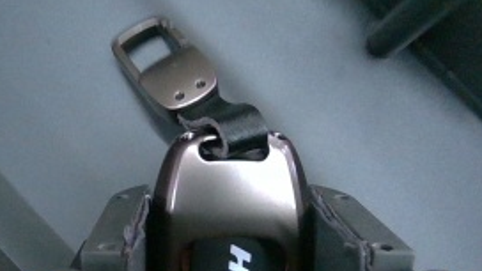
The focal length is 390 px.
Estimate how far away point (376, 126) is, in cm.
13.1
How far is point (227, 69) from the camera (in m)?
0.13
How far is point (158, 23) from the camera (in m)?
0.13
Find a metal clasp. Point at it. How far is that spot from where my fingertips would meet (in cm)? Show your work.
Where the fingertips would meet: at (226, 217), depth ≈ 11.2 cm
Metal clasp: at (176, 82), depth ≈ 12.8 cm
Forward = object depth - fingertip depth = 12.8 - 11.2 = 1.6 cm
Right of the fingertips ≈ -1.5 cm
Down from the fingertips ≈ -4.4 cm
Straight-line distance = √(forward² + right² + down²) = √(1.6² + (-1.5)² + (-4.4)²) = 4.9 cm
